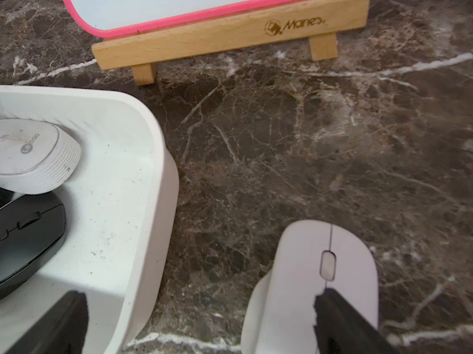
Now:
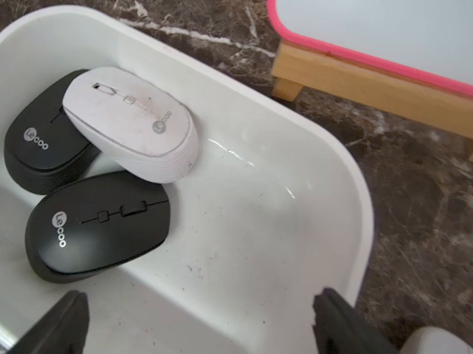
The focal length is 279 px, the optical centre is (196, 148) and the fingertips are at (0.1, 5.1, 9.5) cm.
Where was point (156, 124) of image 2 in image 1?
[24, 147]
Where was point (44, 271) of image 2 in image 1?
out of view
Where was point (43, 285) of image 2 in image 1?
out of view
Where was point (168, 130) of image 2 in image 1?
[35, 147]
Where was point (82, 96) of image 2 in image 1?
out of view
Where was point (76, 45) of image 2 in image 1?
out of view
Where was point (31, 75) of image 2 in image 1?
out of view
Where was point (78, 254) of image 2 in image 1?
out of view
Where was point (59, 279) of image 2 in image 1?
out of view
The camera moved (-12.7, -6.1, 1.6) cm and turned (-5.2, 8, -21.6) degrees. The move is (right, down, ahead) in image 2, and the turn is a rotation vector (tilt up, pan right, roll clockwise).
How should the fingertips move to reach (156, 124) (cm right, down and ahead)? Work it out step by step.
Match in image 1: (24, 147)
Lens distortion: small
Without the rotation = (24, 147) rotated by (5.2, -8, 21.6) degrees = (-18, 42)
Shift in x = -18 - 156 = -174 px
Pixels from centre = -18 - 196 = -214 px
Depth = (focal length * move right - pixels from centre * move ahead) / shift = (279 * (-12.7) - (-214) * 1.6) / (-174) = (-3543.3 - (-342.4)) / (-174) = -3200.9 / (-174) = 18.4 cm
Right of the camera = (x - centre x) * depth / focal length = (156 - 196) * 18.4 / 279 = -2.6 cm
Down from the camera = (y - centre y) * depth / focal length = (124 - 148) * 18.4 / 279 = -1.6 cm
Offset = (right, down, depth) - fingertips = (-2.6, -1.6, 18.4) - (0.1, 5.1, 9.5) = (-2.7, -6.7, 8.9) cm
If I closed now, would that point be between the fingertips? no
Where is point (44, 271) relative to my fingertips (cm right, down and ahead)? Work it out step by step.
Match in image 1: out of view, so can't triangulate
Depth by eye ~ 17.3 cm
Right of the camera ~ -9.4 cm
Down from the camera ~ 7.1 cm
Offset = (right, down, depth) - fingertips = (-9.4, 7.1, 17.3) - (0.1, 5.1, 9.5) = (-9.5, 2.0, 7.8) cm
If I closed now, would that point be between the fingertips? no
